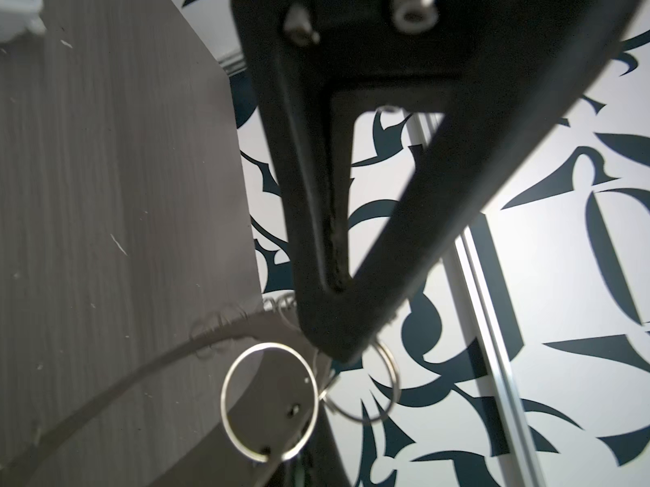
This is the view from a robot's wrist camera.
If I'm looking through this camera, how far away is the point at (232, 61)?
roughly 25.8 inches
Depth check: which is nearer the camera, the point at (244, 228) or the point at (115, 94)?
the point at (115, 94)
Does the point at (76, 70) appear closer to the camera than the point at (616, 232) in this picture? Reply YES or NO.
YES
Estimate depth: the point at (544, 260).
roughly 20.7 inches
